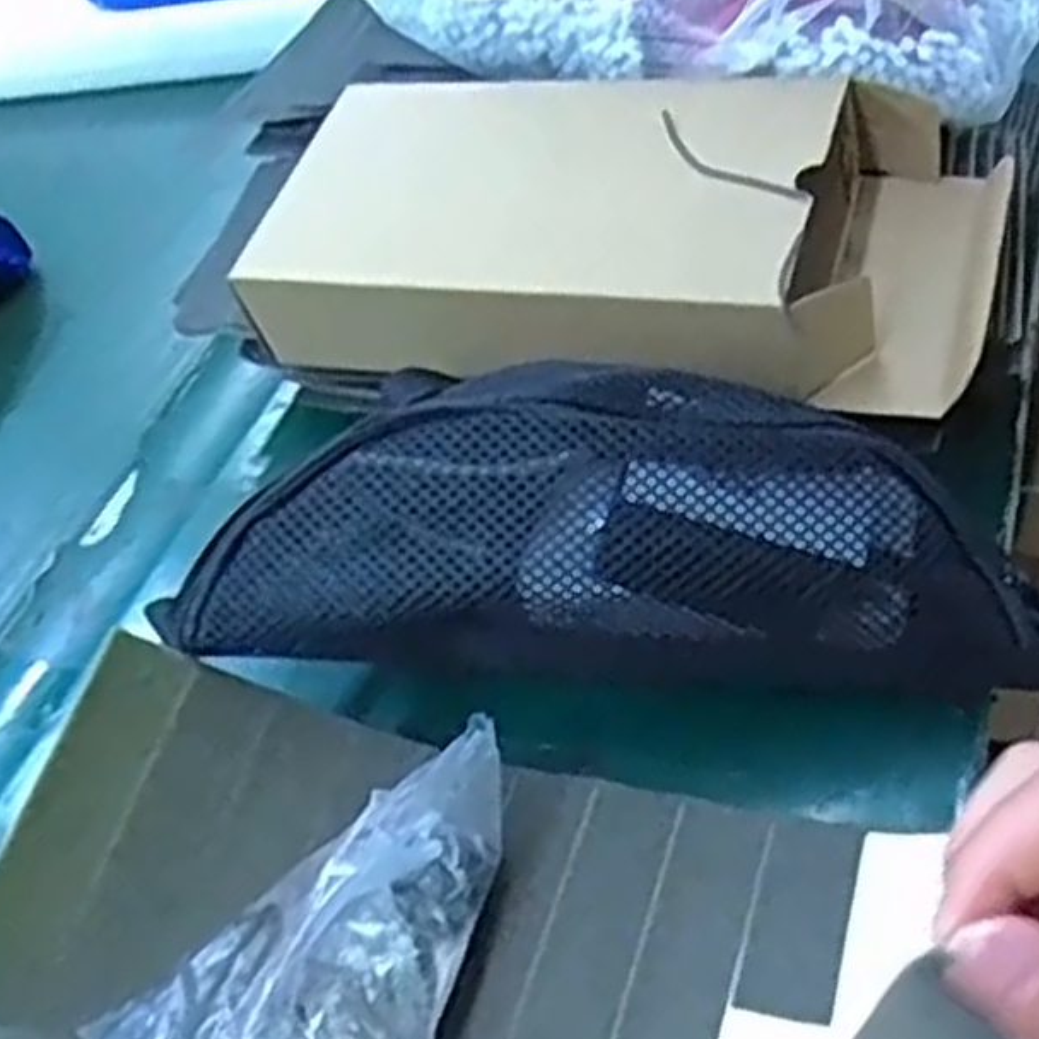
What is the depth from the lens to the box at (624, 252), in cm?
54.0
